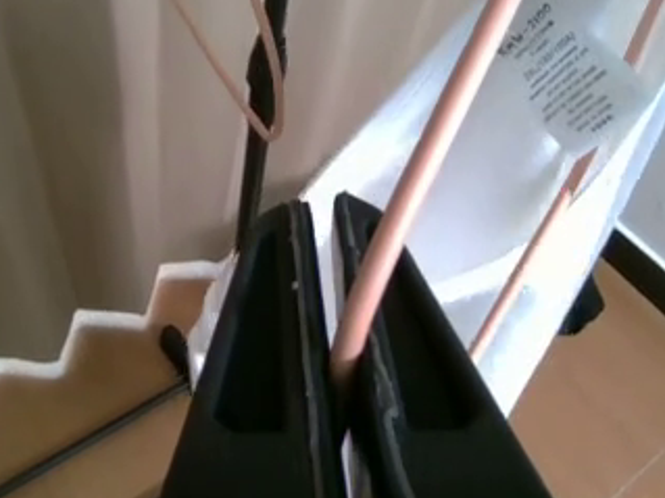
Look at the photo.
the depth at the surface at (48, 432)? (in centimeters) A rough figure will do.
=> 116 centimeters.
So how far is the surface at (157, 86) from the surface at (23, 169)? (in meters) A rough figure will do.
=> 0.21 meters.
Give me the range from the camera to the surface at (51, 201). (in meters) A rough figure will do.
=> 0.93 meters.
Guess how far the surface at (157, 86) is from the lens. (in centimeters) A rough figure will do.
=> 89 centimeters.
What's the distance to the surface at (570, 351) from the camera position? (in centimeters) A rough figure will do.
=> 164 centimeters.
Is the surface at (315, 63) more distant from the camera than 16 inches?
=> Yes.
